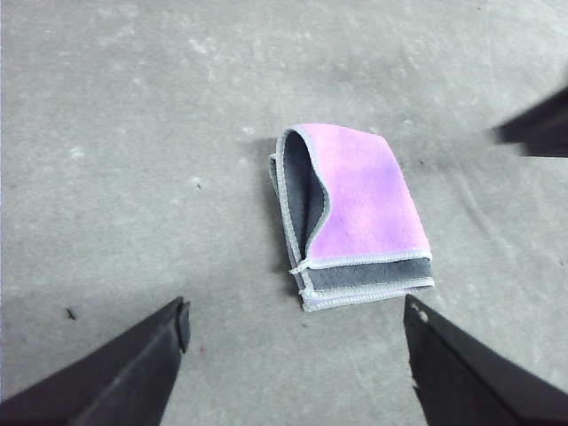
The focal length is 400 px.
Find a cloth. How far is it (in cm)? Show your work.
Pixel: (358, 246)
Endpoints: (331, 125), (368, 301)
Apparent size = √((368 − 331)² + (301 − 125)²) = 180 px
Actual size ≈ 13.8 cm
Distance = focal length × actual size / apparent size = 400 × 13.8 / 180 = 30.7 cm
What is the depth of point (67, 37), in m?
0.309
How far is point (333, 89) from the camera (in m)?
0.392
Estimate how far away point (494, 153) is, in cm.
44.0
